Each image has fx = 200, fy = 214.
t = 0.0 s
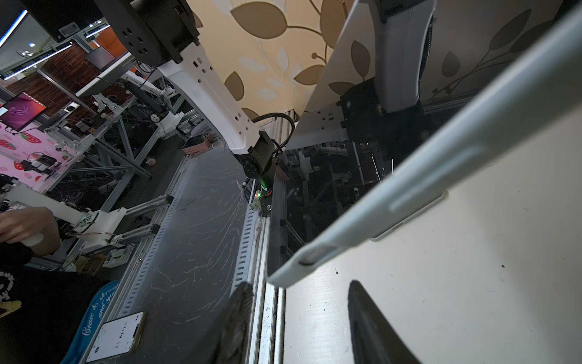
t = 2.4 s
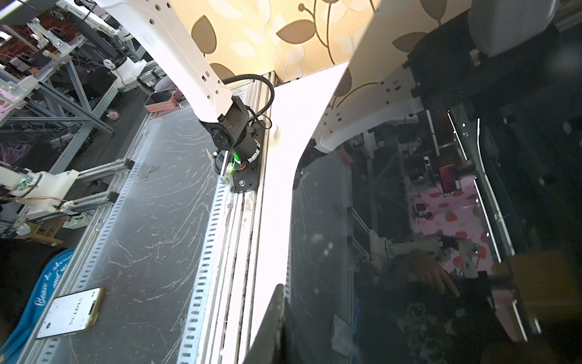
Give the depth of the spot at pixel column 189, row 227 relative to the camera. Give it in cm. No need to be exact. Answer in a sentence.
Its depth is about 47 centimetres.
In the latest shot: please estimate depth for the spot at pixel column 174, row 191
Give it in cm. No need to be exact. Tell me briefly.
Somewhere near 55 centimetres.
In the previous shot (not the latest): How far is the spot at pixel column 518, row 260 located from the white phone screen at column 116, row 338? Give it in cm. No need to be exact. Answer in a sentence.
My estimate is 80 centimetres.
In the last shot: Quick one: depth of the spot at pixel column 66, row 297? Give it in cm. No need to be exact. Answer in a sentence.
It's 48 centimetres away.
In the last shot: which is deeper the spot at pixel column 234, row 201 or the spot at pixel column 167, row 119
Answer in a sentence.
The farther one is the spot at pixel column 167, row 119.
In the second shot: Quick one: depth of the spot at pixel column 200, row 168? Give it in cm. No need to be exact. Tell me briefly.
56 centimetres, roughly.
